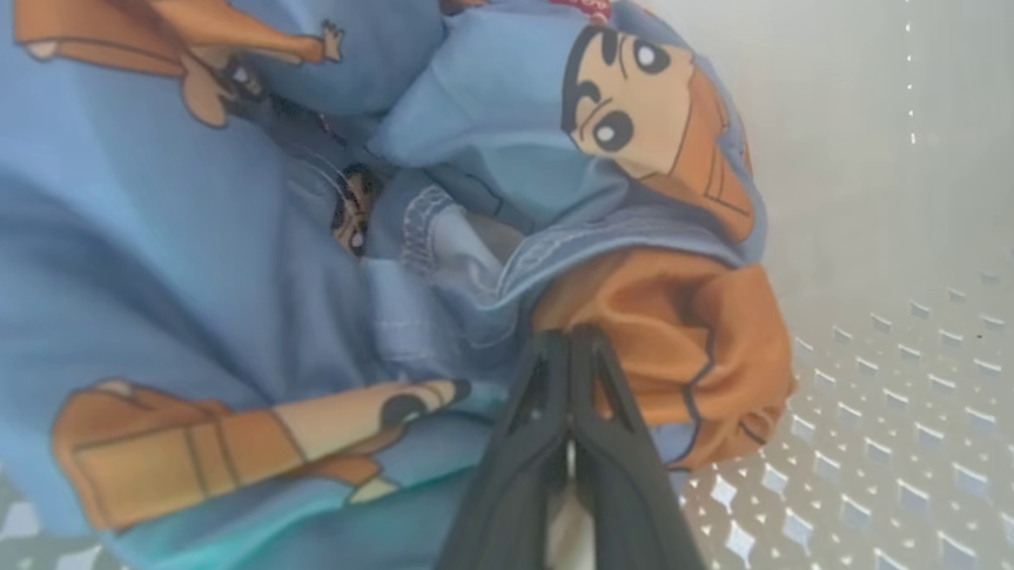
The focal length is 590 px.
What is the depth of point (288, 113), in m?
0.111
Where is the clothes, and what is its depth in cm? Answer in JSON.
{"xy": [189, 221], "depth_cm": 8.4}
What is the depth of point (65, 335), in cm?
7.5
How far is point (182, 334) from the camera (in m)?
0.083
